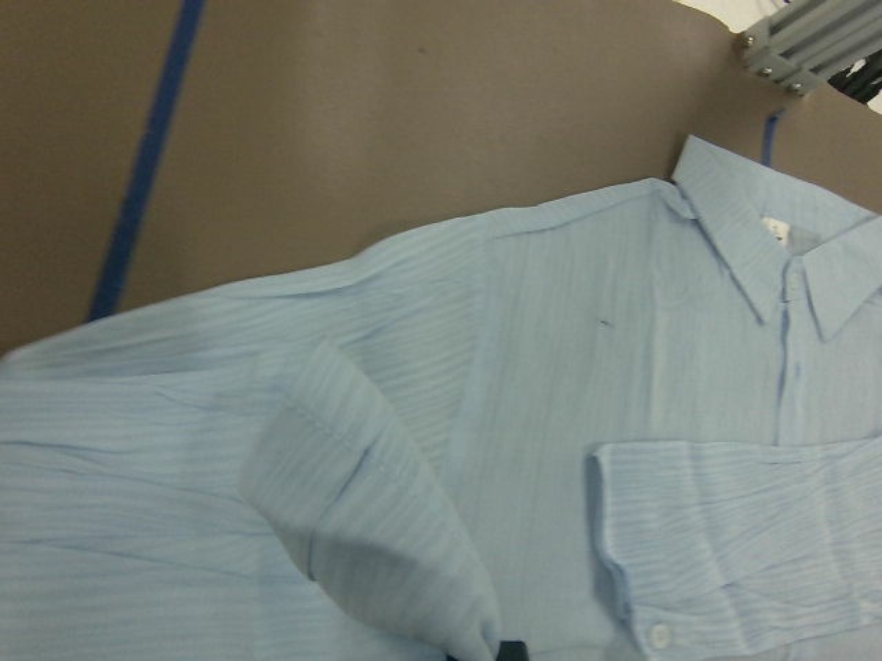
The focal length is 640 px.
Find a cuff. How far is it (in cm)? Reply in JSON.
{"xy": [398, 550], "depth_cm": 18.3}
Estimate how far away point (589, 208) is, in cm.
39.3
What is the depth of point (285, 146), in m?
0.317
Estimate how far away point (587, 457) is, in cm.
36.0
